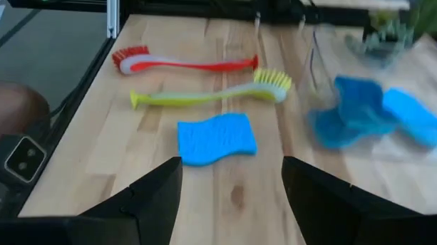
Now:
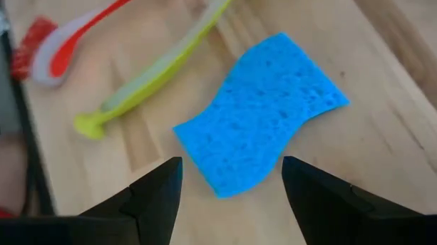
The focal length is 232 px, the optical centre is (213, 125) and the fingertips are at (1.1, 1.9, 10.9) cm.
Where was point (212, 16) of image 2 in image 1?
[222, 94]
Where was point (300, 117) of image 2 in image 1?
[235, 147]
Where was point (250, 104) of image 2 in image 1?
[218, 131]
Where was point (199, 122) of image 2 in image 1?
[191, 126]
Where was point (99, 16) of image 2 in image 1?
[172, 63]
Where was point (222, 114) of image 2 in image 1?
[203, 128]
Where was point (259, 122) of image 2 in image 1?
[217, 139]
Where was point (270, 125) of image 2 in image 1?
[222, 143]
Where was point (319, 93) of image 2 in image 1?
[248, 142]
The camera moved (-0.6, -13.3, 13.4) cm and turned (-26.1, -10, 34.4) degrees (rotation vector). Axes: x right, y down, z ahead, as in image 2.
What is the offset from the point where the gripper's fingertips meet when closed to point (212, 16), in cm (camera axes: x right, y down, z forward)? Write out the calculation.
Same point in image 1: (222, 94)
Lens distortion: small
Without the rotation = (222, 94) rotated by (26.1, 10, -34.4) degrees = (208, -37)
Disparity in y = -37 - 16 = -53 px
Pixels from centre = -37 - 125 = -162 px
Depth = (focal length · move down - pixels from centre · move ahead) / disparity = (232 · (-13.3) - (-162) · 13.4) / (-53) = (-3085.6 - (-2170.8)) / (-53) = -914.8 / (-53) = 17.3 cm
Right of the camera = (x - centre x) · depth / focal length = (212 - 213) · 17.3 / 232 = -0.1 cm
Down from the camera = (y - centre y) · depth / focal length = (16 - 125) · 17.3 / 232 = -8.1 cm
Offset = (right, down, depth) - fingertips = (-0.1, -8.1, 17.3) - (1.1, 1.9, 10.9) = (-1.2, -10.0, 6.4) cm
Between the fingers? no
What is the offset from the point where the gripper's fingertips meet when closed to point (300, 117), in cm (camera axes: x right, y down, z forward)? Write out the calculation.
Same point in image 1: (235, 147)
Lens distortion: small
Without the rotation = (235, 147) rotated by (26.1, 10, -34.4) degrees = (254, 11)
Disparity in y = 11 - 117 = -106 px
Pixels from centre = 11 - 125 = -114 px
Depth = (focal length · move down - pixels from centre · move ahead) / disparity = (232 · (-13.3) - (-114) · 13.4) / (-106) = (-3085.6 - (-1527.6)) / (-106) = -1558 / (-106) = 14.7 cm
Right of the camera = (x - centre x) · depth / focal length = (300 - 213) · 14.7 / 232 = 5.5 cm
Down from the camera = (y - centre y) · depth / focal length = (117 - 125) · 14.7 / 232 = -0.5 cm
Offset = (right, down, depth) - fingertips = (5.5, -0.5, 14.7) - (1.1, 1.9, 10.9) = (4.4, -2.4, 3.8) cm
Between the fingers? no
